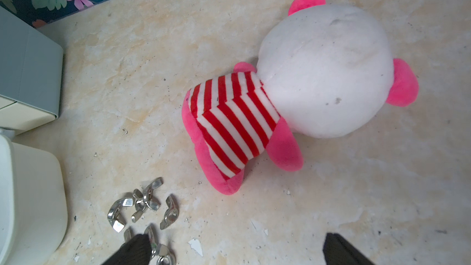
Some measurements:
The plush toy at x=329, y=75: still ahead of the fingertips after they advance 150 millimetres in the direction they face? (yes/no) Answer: no
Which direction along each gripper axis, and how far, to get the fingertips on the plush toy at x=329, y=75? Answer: It's 2.8 inches to the right, 2.6 inches up and 3.0 inches forward.
